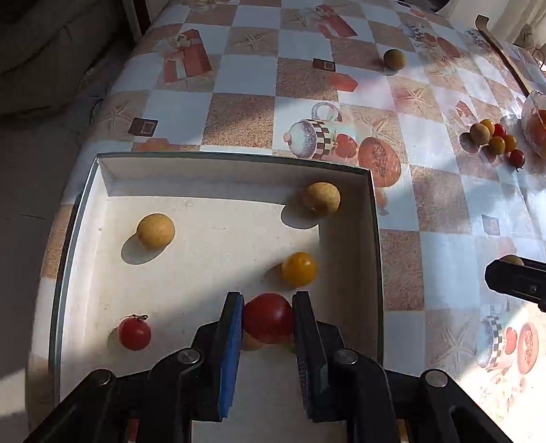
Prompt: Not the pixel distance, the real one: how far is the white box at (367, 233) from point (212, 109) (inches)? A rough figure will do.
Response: about 7in

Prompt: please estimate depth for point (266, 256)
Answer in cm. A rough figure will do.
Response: about 21cm

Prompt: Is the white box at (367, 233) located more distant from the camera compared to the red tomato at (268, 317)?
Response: yes

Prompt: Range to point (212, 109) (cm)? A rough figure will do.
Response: about 26cm

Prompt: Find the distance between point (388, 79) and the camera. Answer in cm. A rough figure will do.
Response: about 30cm

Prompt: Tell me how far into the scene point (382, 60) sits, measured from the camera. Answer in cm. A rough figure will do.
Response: about 31cm

